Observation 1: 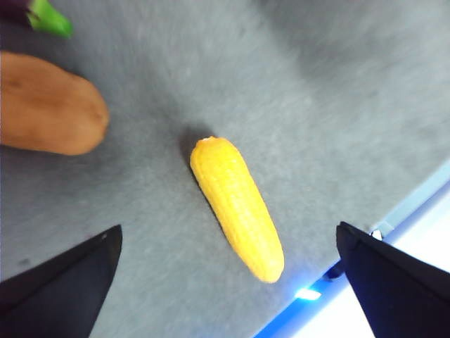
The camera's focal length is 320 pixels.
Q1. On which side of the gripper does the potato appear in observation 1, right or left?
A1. left

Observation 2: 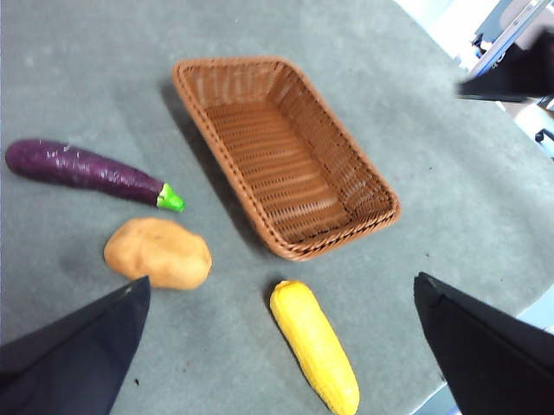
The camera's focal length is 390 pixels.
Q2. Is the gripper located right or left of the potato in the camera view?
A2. right

